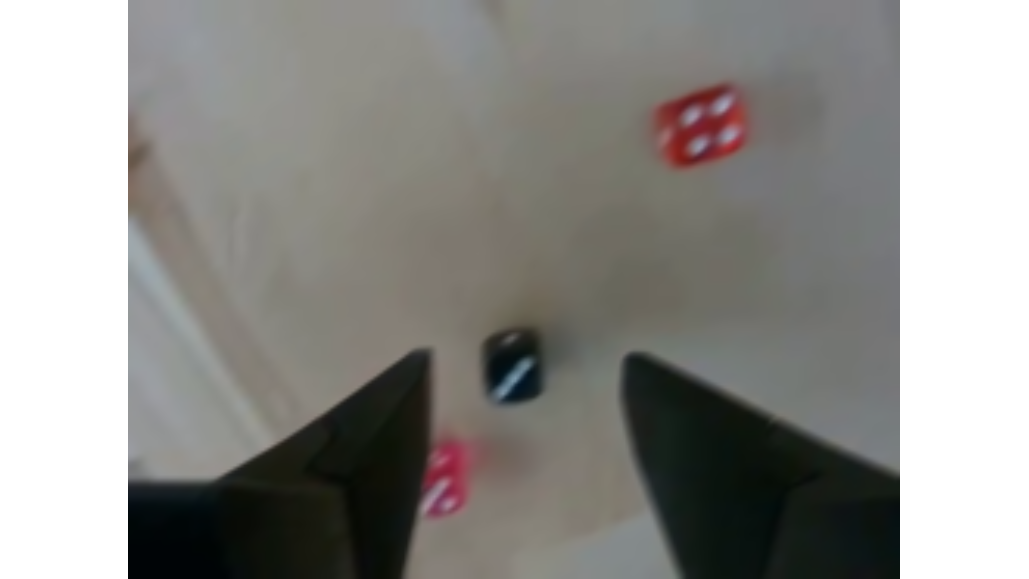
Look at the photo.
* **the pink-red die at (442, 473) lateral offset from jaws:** left: 0.02 metres
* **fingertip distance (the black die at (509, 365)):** 0.01 metres
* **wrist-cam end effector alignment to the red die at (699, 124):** right: 0.04 metres, up: 0.05 metres
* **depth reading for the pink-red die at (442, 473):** 0.14 metres
